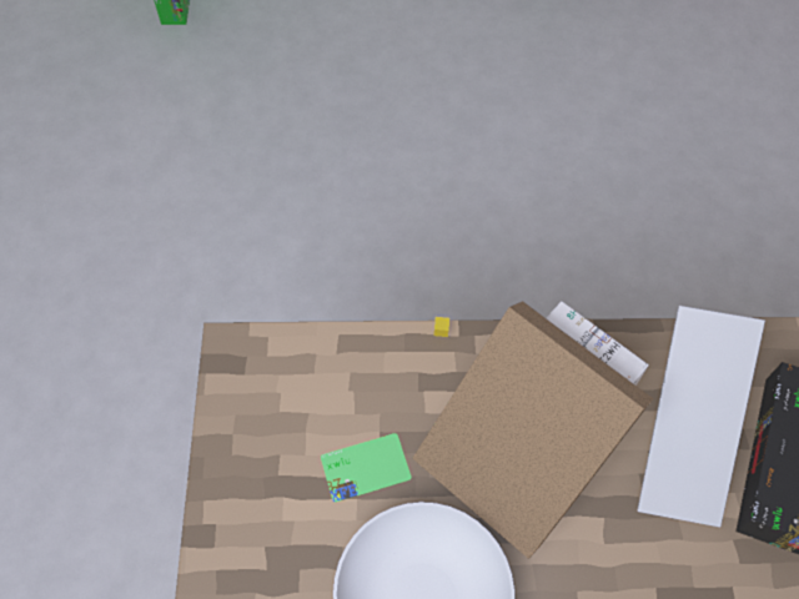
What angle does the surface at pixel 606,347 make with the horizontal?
approximately 0 deg

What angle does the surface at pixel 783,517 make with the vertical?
approximately 90 deg

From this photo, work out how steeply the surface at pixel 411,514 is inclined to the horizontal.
approximately 62 deg

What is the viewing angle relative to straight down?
approximately 29 deg

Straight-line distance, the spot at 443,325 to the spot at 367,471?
approximately 18.7 cm

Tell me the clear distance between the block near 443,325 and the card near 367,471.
approximately 12.7 cm

